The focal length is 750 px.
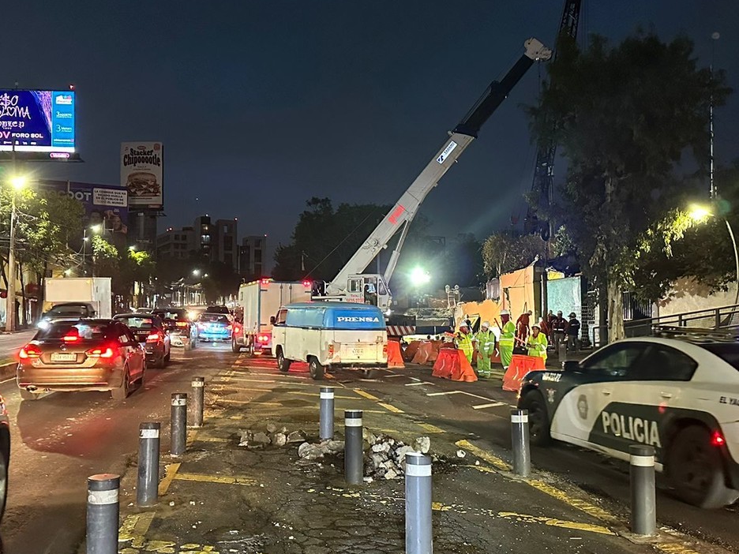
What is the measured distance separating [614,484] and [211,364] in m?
17.3

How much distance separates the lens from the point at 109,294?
4047 cm

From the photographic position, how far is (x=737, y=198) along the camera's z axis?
119ft

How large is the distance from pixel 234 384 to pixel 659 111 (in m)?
16.5

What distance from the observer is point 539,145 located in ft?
97.0

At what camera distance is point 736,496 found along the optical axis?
6.84 meters

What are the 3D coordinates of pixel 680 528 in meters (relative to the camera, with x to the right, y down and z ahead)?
(2.62, 2.13, 6.45)

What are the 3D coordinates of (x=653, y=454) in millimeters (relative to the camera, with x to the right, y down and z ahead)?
(2290, 1439, 6168)

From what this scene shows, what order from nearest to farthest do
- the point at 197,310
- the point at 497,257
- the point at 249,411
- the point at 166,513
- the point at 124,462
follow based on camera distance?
the point at 166,513 < the point at 124,462 < the point at 249,411 < the point at 497,257 < the point at 197,310

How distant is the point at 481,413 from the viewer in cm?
1372

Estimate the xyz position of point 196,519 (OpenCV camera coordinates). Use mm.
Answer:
(-1497, 2099, 6316)

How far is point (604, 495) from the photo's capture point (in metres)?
7.58

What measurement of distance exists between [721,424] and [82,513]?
18.7ft

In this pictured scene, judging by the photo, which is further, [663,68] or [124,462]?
[663,68]

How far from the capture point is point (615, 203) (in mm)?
25552

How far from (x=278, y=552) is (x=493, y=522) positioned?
2.00 meters

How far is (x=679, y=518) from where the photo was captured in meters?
6.73

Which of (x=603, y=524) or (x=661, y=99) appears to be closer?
(x=603, y=524)

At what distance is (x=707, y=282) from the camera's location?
29.0m

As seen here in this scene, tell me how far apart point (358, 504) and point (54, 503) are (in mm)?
2848

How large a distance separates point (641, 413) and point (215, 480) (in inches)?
175

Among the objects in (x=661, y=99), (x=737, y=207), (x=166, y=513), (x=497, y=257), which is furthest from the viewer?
(x=497, y=257)

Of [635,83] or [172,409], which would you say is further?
[635,83]
